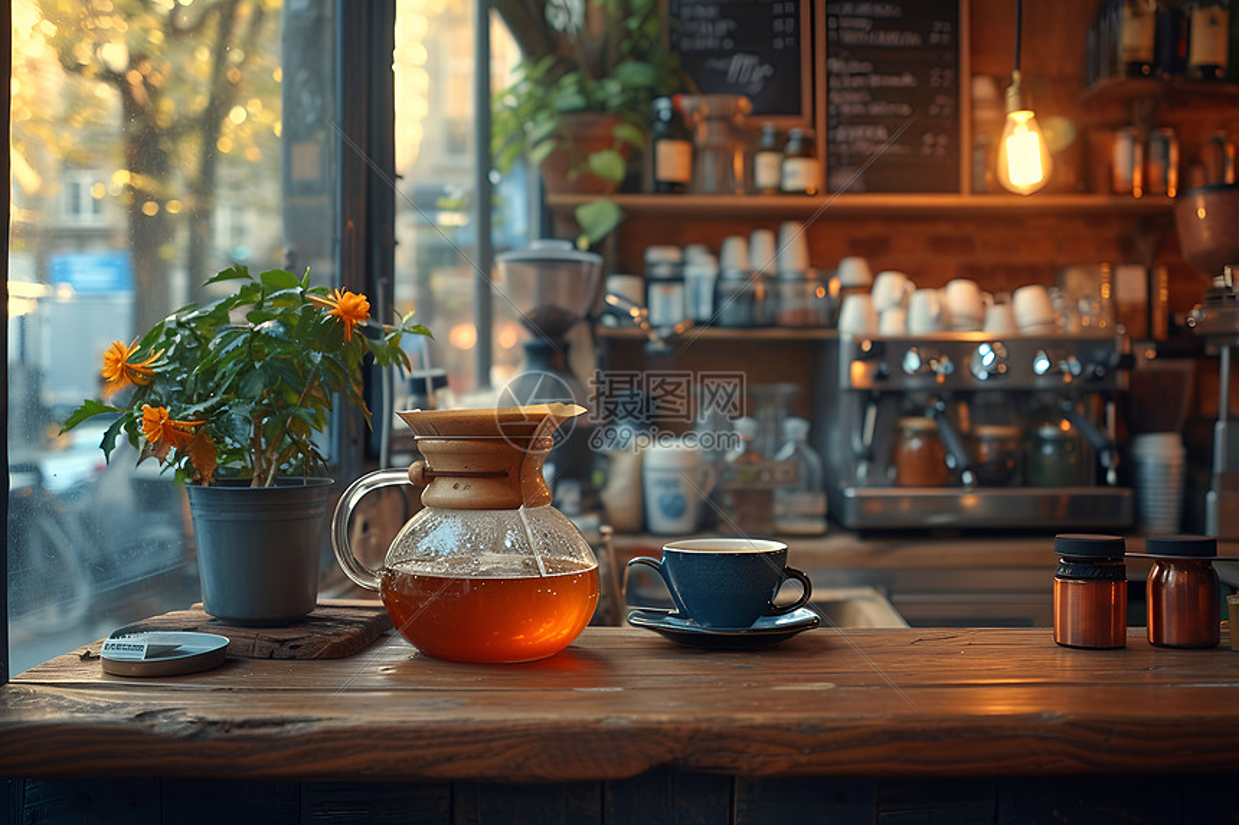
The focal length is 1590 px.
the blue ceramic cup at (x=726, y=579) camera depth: 1.2 meters.
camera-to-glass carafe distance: 1.2 meters.
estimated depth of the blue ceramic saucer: 1.2 meters.
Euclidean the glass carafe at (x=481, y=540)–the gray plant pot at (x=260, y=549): 0.2 meters.
